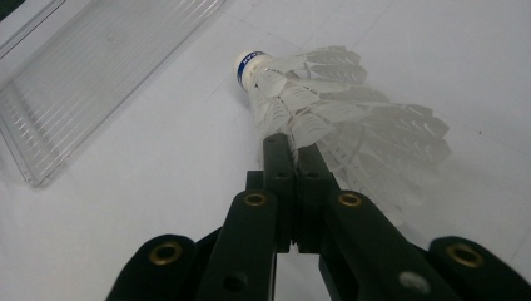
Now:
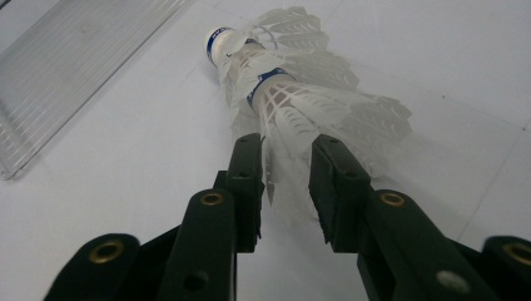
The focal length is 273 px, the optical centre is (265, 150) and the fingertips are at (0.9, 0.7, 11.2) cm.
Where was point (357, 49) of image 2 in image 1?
[389, 77]
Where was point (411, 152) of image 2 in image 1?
[450, 180]
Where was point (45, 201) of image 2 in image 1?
[70, 211]
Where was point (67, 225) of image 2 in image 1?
[91, 237]
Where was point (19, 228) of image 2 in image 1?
[44, 237]
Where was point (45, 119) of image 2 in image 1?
[71, 128]
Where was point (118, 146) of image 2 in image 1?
[143, 160]
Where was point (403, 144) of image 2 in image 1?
[441, 170]
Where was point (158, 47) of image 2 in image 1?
[184, 59]
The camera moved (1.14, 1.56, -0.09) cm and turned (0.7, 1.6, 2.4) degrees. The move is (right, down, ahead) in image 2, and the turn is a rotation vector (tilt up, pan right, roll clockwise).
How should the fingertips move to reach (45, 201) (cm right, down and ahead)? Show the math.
Match in image 1: (70, 211)
Lens distortion: small
Corrected for the turn = (70, 211) rotated by (-0.7, -1.6, -2.4) degrees = (61, 224)
Shift in y = 224 - 201 = 23 px
Pixels from centre = 224 - 150 = 74 px
Depth = (focal length · move down - pixels from centre · move ahead) / shift = (273 · 1.56 - 74 · (-0.09)) / 23 = (425.88 - (-6.66)) / 23 = 432.54 / 23 = 18.8 cm
Right of the camera ≈ -15.3 cm
Down from the camera ≈ 3.5 cm
From the fingertips = (right, down, depth) - fingertips = (-15.3, 3.5, 18.8) - (0.9, 0.7, 11.2) = (-16.2, 2.8, 7.6) cm
Would closing now pinch that exact spot? no
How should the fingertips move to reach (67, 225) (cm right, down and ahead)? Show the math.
Match in image 1: (91, 237)
Lens distortion: small
Corrected for the turn = (91, 237) rotated by (-0.7, -1.6, -2.4) degrees = (83, 250)
Shift in y = 250 - 225 = 25 px
Pixels from centre = 250 - 150 = 100 px
Depth = (focal length · move down - pixels from centre · move ahead) / shift = (273 · 1.56 - 100 · (-0.09)) / 25 = (425.88 - (-9)) / 25 = 434.88 / 25 = 17.4 cm
Right of the camera ≈ -12.8 cm
Down from the camera ≈ 4.8 cm
From the fingertips = (right, down, depth) - fingertips = (-12.8, 4.8, 17.4) - (0.9, 0.7, 11.2) = (-13.7, 4.1, 6.2) cm
Would closing now pinch that exact spot? no
